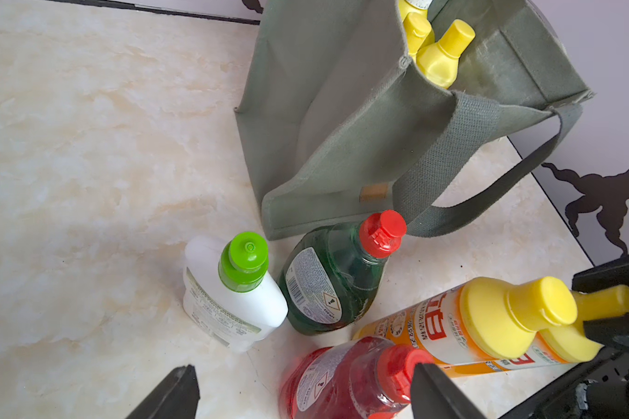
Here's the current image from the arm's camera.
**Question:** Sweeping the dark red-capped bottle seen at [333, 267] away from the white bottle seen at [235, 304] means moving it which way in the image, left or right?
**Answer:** right

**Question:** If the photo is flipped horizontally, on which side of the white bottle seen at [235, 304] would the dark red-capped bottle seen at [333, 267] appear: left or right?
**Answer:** left

